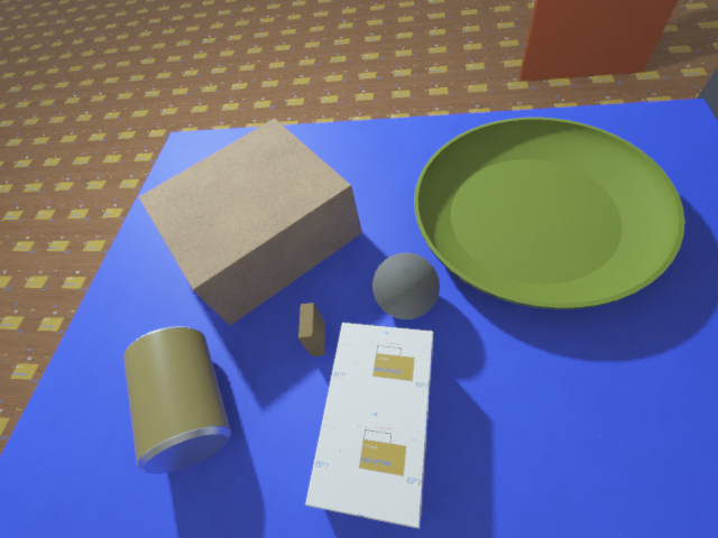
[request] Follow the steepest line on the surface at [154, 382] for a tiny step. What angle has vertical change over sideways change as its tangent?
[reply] 3°
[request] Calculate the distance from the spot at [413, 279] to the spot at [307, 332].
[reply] 10.9 cm
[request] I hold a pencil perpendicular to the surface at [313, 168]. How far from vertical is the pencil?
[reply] 0°
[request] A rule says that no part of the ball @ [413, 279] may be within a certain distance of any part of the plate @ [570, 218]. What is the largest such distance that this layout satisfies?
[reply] 1.2 cm
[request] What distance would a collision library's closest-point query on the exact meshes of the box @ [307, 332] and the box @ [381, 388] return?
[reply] 2.6 cm
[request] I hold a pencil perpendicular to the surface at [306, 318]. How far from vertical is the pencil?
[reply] 1°
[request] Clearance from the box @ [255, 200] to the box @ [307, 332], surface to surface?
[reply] 6.2 cm
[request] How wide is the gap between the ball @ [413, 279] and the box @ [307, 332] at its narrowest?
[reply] 5.8 cm
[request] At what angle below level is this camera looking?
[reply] 57°
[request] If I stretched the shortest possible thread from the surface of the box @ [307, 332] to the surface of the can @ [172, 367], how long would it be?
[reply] 8.7 cm
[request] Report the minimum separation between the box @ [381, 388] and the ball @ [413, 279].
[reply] 2.2 cm
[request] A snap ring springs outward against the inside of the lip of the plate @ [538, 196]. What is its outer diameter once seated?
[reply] 25.9 cm
